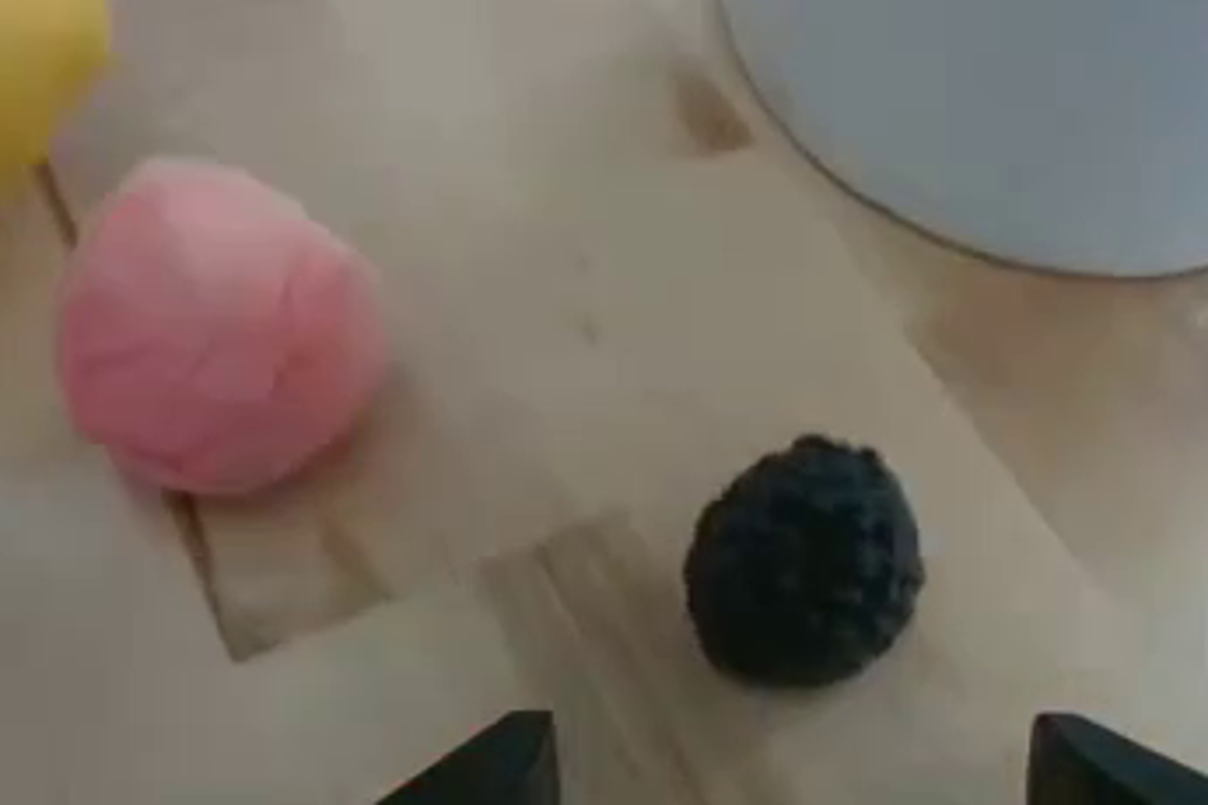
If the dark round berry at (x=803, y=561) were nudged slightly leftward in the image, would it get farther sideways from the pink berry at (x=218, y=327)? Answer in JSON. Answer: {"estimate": "no"}
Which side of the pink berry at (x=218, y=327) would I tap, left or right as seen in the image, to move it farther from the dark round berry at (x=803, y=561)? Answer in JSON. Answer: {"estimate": "right"}
